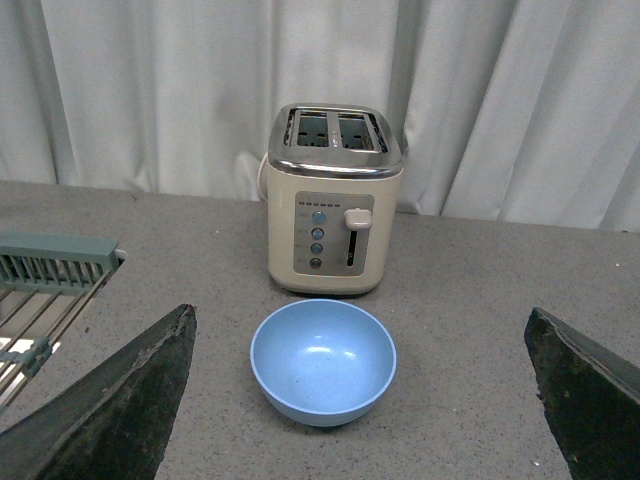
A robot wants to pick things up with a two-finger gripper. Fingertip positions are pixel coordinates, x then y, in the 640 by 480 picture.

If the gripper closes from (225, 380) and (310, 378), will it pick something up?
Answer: Yes

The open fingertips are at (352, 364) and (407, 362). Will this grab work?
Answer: Yes

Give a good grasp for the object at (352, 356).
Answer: [[239, 380], [295, 375]]

